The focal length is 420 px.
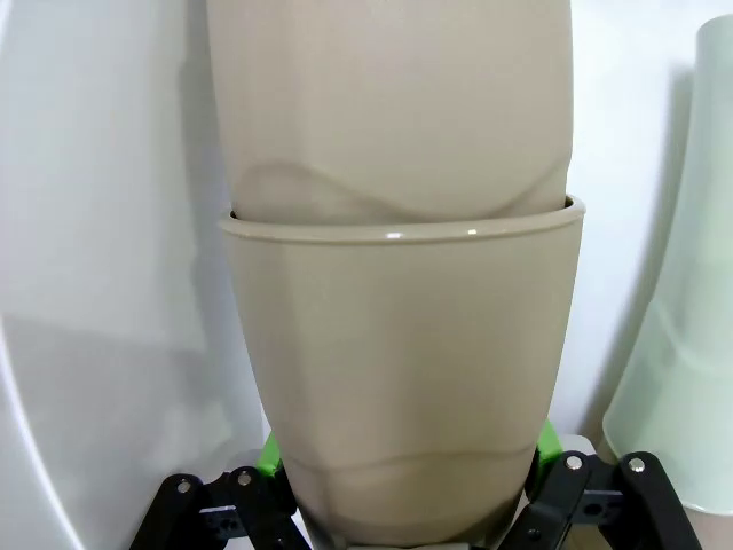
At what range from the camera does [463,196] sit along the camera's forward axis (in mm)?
63

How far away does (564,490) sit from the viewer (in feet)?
0.269

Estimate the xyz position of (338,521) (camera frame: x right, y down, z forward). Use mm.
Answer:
(-7, 59, 90)

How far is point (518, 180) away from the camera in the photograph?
0.063 meters

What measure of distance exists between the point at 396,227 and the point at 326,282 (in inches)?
0.54

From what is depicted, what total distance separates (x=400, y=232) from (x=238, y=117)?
1.29 inches

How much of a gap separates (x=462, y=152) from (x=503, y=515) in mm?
94

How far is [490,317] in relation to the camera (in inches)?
2.65

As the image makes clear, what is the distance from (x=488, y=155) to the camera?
0.199 feet

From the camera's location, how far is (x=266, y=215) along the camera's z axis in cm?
6.7

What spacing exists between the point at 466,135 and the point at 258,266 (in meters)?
0.040

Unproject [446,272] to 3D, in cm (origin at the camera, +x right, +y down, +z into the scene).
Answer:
(1.2, -0.1, 6.3)

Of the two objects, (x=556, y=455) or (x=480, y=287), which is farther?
(x=556, y=455)

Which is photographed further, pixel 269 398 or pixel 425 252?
pixel 269 398

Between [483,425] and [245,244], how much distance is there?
0.057m

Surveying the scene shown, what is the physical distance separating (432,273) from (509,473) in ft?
0.193

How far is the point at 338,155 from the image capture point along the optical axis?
0.197ft

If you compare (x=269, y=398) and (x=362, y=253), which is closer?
(x=362, y=253)

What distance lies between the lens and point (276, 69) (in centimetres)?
5.6

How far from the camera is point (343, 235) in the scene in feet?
0.200

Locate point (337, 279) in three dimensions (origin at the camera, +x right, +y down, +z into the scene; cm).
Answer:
(-0.5, 0.0, 6.4)
